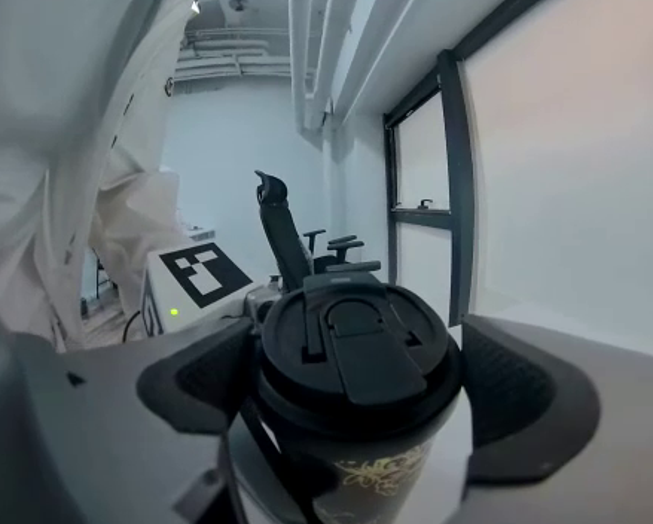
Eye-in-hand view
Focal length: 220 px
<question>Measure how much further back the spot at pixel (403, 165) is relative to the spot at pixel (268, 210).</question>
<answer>0.6 metres behind.</answer>
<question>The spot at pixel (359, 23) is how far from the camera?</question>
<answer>Around 0.8 metres.</answer>
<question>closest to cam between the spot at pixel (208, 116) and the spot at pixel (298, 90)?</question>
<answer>The spot at pixel (298, 90) is nearer the lens.</answer>
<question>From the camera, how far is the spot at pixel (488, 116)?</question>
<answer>The camera is 0.7 metres from the spot at pixel (488, 116).</answer>
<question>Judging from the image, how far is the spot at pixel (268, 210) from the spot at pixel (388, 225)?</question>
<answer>I get 1.3 metres.</answer>
